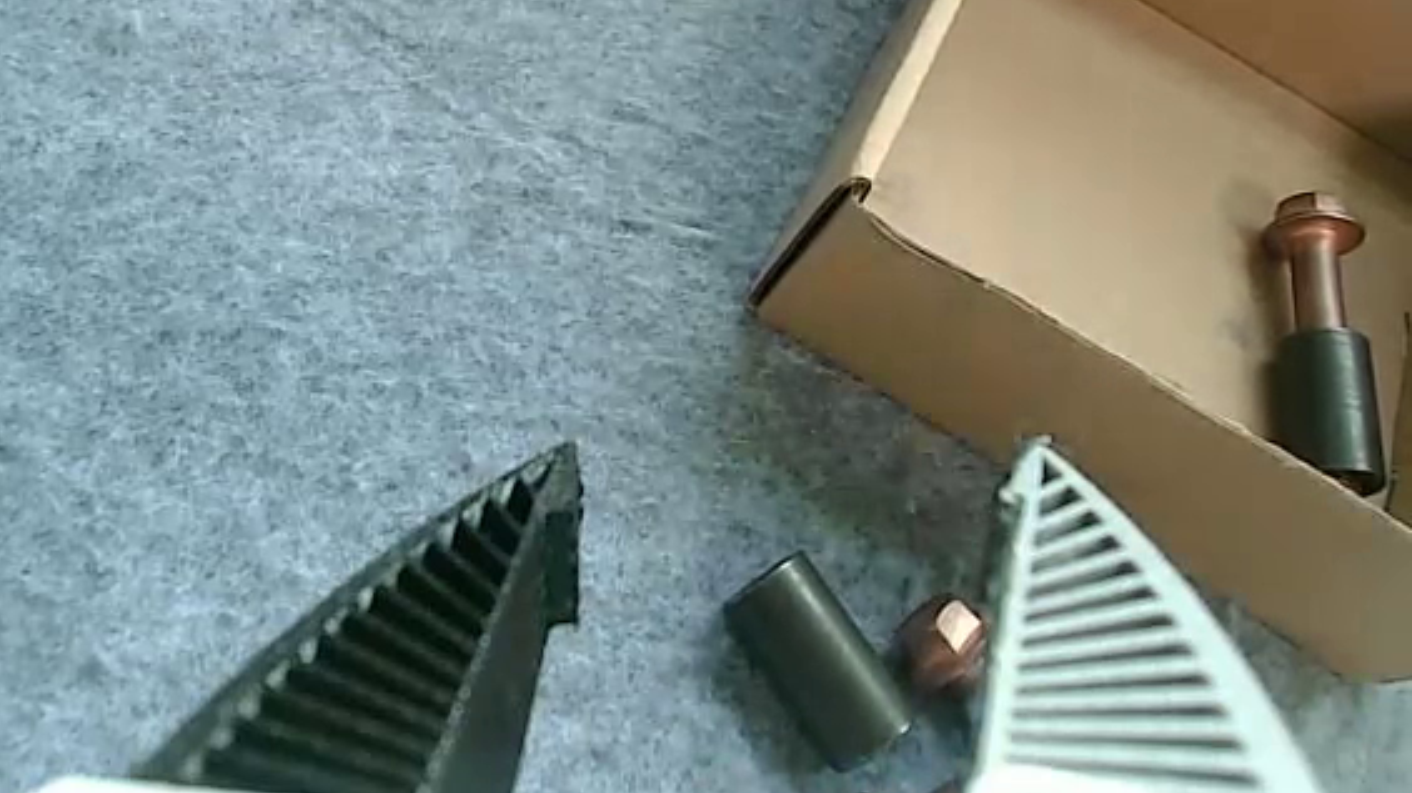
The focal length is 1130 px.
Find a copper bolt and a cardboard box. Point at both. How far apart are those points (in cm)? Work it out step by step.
Copper bolt: at (1315, 231), depth ≈ 26.0 cm
Cardboard box: at (1152, 38), depth ≈ 29.5 cm
Difference in the image plane ≈ 5.6 cm
Depth difference = 29.5 − 26.0 = 3.5 cm
Straight-line distance = √(difference in the image plane² + depth difference²) = √(5.6² + 3.5²) = 6.6 cm
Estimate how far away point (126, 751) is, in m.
0.172
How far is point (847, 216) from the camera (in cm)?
19.4
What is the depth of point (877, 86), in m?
0.222
